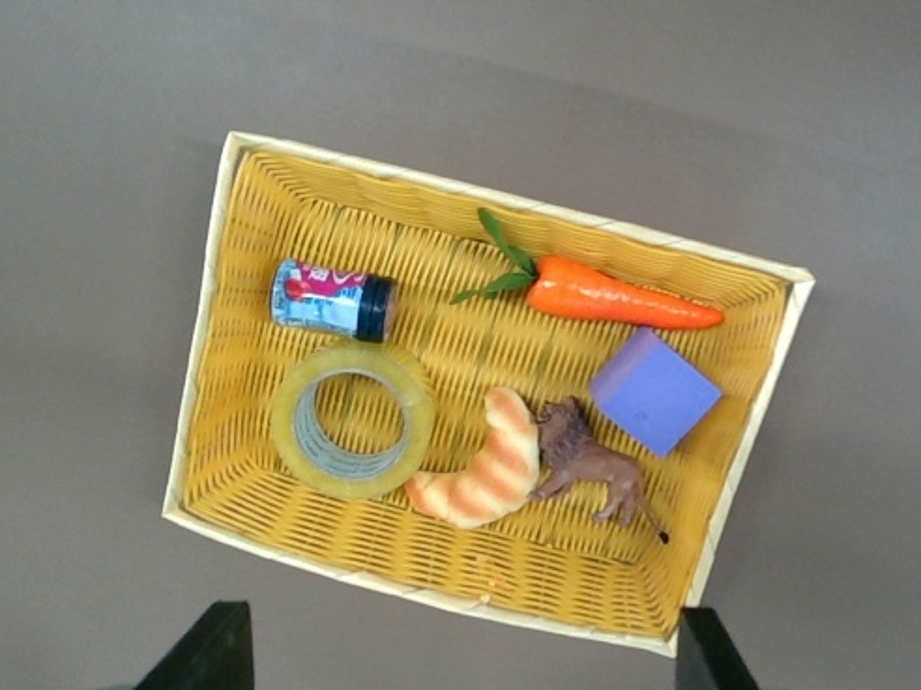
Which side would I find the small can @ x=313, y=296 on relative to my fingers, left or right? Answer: Left
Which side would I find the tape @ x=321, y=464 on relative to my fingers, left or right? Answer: Left
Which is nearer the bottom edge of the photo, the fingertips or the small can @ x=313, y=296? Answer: The fingertips
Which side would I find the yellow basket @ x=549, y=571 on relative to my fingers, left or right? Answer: Right
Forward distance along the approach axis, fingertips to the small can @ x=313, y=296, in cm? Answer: Approx. 33.9 centimeters
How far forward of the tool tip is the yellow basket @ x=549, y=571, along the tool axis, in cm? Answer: Approx. 37.2 centimeters
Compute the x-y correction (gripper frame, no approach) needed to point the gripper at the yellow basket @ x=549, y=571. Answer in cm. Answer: Right: 3.7 centimeters, down: 14.5 centimeters
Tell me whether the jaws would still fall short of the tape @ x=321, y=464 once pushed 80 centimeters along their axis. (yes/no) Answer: No
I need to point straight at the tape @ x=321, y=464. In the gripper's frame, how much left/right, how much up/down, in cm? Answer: Left: 12.6 centimeters, down: 5.5 centimeters
